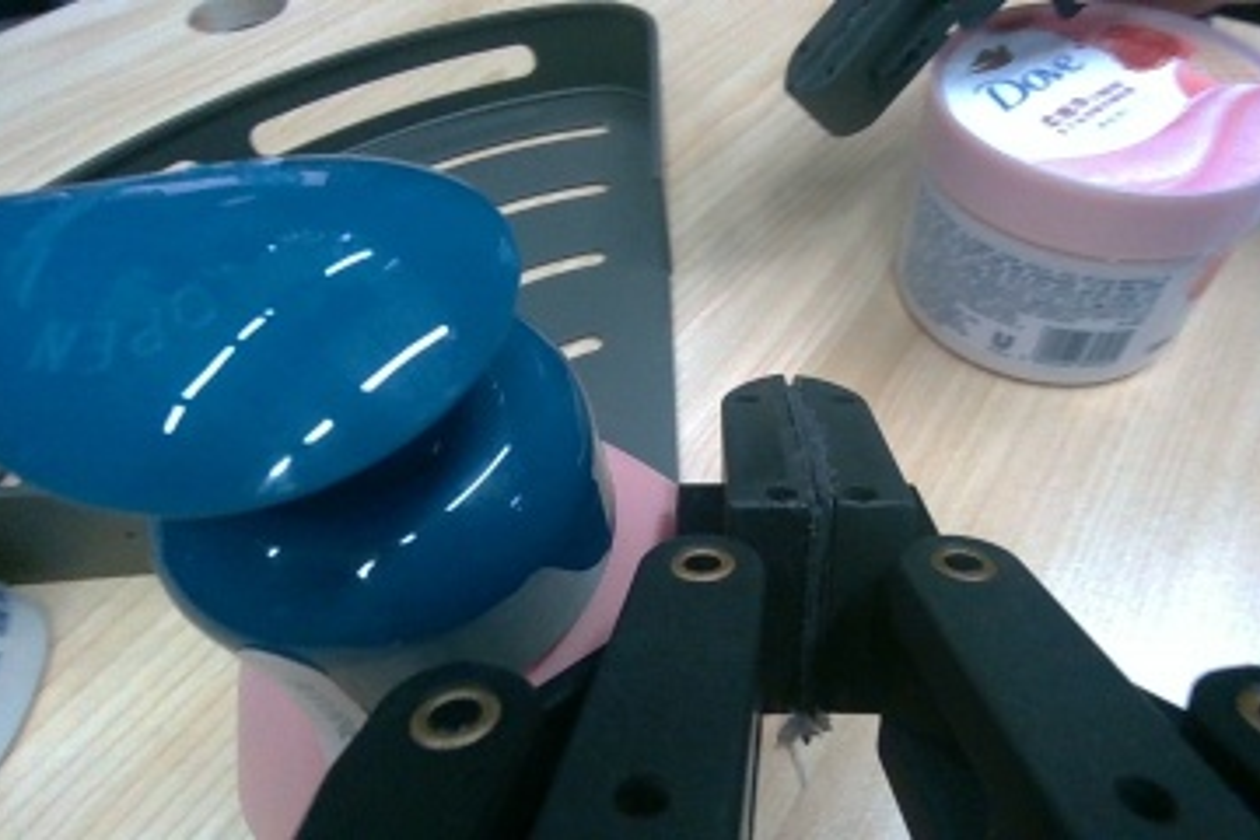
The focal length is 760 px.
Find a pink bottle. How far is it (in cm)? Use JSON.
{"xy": [1118, 127], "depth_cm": 18.9}
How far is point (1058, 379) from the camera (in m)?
0.23
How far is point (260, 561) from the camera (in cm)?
8.4
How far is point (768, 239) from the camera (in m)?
0.27
